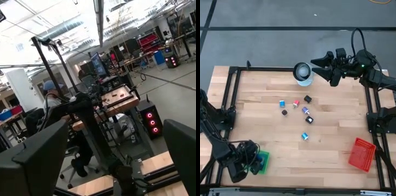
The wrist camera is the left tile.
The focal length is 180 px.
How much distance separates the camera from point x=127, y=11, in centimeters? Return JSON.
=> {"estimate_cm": 520.0}
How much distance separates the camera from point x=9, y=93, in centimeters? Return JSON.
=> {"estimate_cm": 530.6}
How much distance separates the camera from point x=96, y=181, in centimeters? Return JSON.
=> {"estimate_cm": 83.3}
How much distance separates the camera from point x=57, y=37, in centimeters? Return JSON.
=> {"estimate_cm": 515.5}
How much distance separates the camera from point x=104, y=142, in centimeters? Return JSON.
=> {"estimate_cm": 60.9}
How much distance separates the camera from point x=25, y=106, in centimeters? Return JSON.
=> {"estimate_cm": 496.2}
